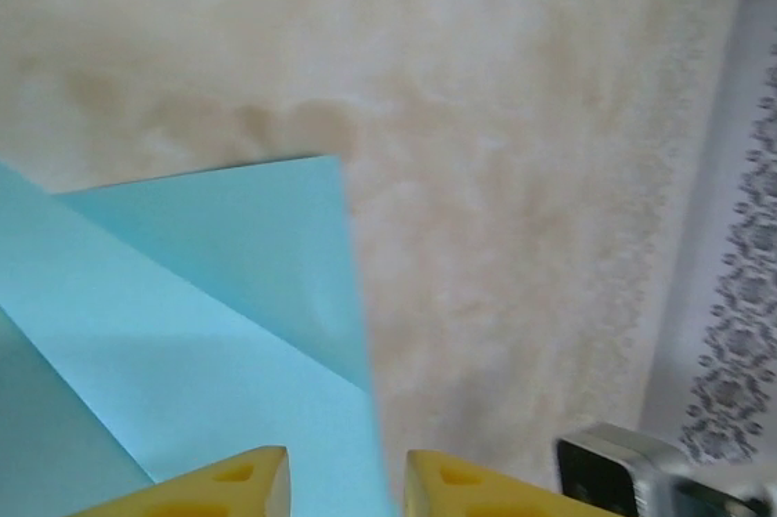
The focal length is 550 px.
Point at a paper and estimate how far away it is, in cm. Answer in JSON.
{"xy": [194, 386], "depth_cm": 12.1}
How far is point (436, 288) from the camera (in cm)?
19.6
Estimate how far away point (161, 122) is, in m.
0.104
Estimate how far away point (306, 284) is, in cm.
14.3
